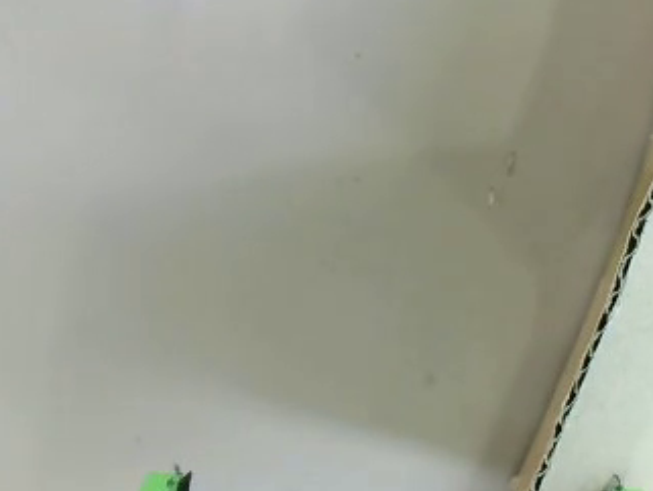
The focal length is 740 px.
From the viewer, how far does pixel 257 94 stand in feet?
0.88

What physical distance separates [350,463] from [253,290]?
8.3 centimetres

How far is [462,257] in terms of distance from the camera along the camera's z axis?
290 millimetres

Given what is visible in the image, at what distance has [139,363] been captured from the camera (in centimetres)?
27.4

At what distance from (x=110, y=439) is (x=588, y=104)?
236 mm

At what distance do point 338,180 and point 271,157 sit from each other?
0.087 ft

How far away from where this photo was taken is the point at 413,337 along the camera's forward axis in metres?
0.29

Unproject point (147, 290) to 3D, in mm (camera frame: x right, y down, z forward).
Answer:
(-67, 16, 271)

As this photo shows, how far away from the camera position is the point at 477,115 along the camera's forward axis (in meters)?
0.28

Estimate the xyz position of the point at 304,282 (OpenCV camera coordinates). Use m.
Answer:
(-0.009, 0.014, 0.280)

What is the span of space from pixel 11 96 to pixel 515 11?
19.6 centimetres

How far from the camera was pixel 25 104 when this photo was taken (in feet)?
0.83

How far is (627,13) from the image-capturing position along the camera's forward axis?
0.29 m

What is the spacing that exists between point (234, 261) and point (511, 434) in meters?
0.14

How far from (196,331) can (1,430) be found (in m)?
0.09

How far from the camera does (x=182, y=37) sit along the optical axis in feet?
0.85

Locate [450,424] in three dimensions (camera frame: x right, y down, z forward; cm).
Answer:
(5.2, 7.4, 29.9)

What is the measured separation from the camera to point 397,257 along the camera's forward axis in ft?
0.94
